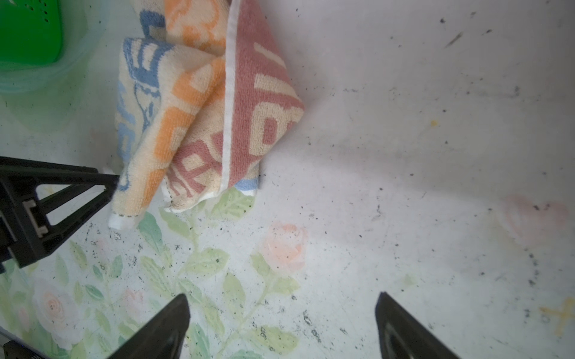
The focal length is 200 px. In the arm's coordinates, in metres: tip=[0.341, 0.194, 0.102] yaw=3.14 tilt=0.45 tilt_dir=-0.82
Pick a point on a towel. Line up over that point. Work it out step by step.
Towel: pixel (210, 103)
Where the gripper would land: (312, 235)
Gap right in the image ≈ -0.061 m
Gap up in the image ≈ 0.098 m
Image right, in the arm's axes = (cos(yaw), sin(yaw)) = (cos(3.14), sin(3.14)) = (-1.000, 0.002)
Image up, in the arm's axes = (-sin(yaw), cos(yaw)) = (-0.002, -1.000)
Move = gap right · image right + gap up · image up = -0.061 · (-1.000, 0.002) + 0.098 · (-0.002, -1.000) = (0.061, -0.098) m
Target = tip + move = (0.341, 0.194) + (0.061, -0.098) = (0.402, 0.096) m
Distance to move = √(0.061² + (-0.098)²) = 0.115 m
Lined up already (within 0.02 m)? 0.115 ≥ 0.02, so no
